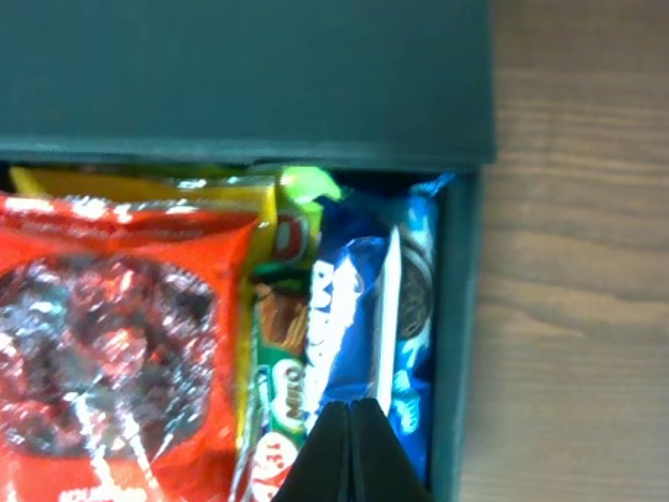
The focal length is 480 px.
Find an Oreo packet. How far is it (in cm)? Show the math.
Location: (356, 268)
Opposite edges: (309, 314), (395, 320)
Span in pixels = √((395 - 309)² + (320 - 314)²) = 86 px
Real span ≈ 3.5 cm
Distance = focal length × real span / span in pixels = 480 × 3.5 / 86 = 19.5 cm
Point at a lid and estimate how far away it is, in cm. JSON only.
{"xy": [246, 81], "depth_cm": 15.7}
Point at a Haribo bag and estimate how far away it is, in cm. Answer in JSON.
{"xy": [100, 278], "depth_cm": 17.3}
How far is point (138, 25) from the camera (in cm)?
16.8
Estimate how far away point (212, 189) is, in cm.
19.0
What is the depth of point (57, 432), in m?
0.177
